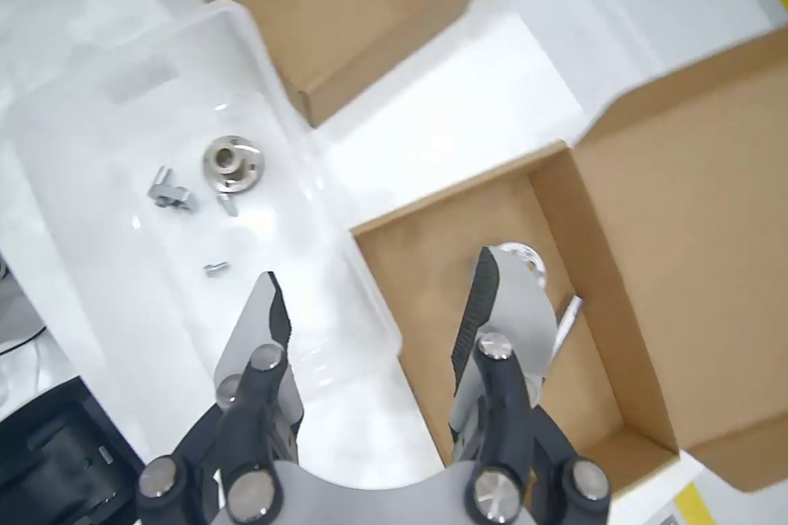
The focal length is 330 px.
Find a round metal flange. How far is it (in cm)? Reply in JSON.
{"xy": [233, 165], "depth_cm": 31.1}
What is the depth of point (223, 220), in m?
0.326
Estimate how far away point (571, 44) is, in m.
0.965
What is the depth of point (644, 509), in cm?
37.0
